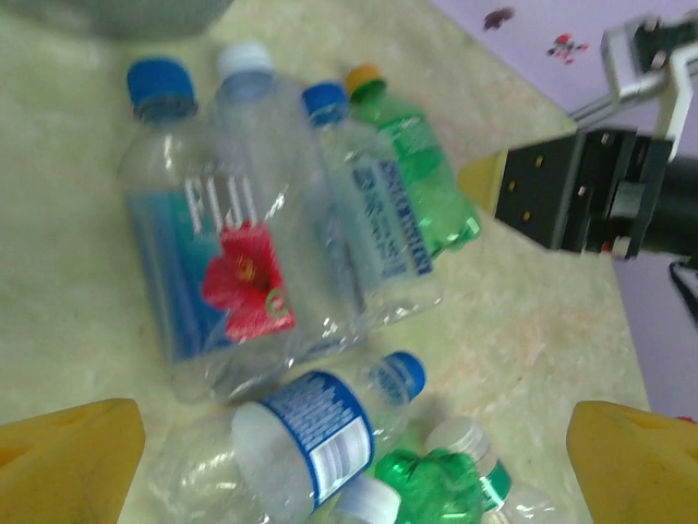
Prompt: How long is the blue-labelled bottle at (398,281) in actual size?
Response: 15.8 centimeters end to end.

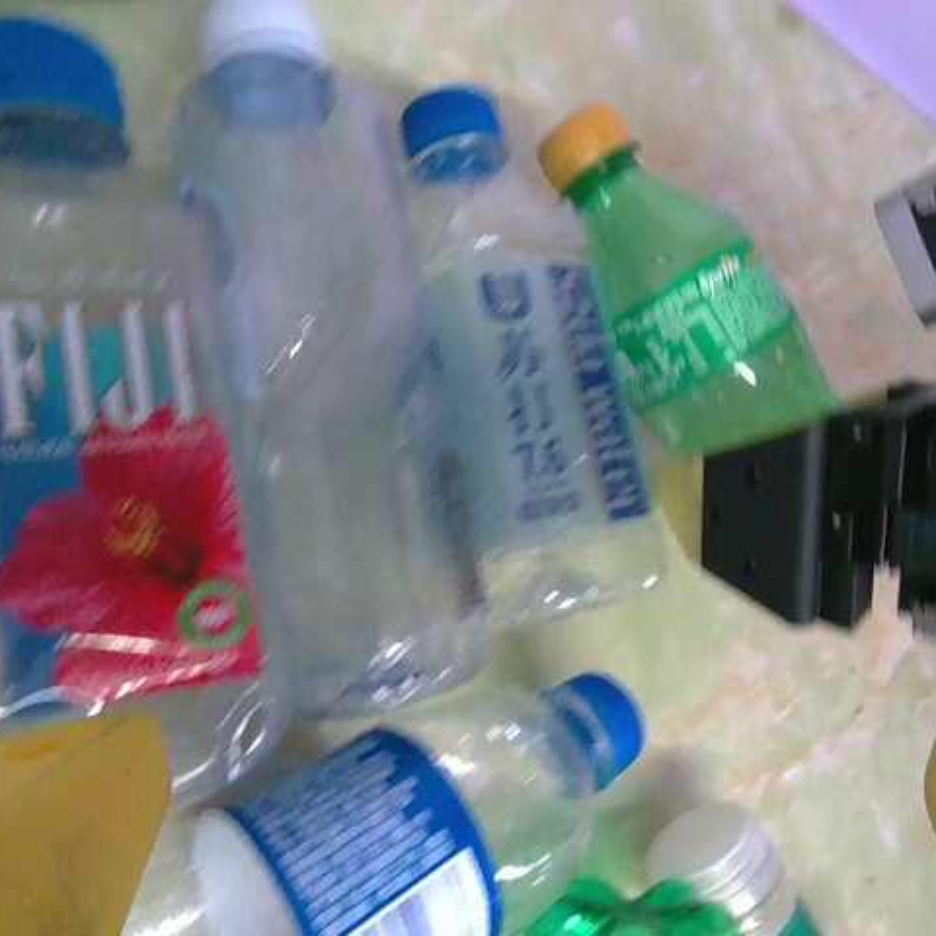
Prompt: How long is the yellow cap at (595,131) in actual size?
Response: 3.1 centimeters end to end.

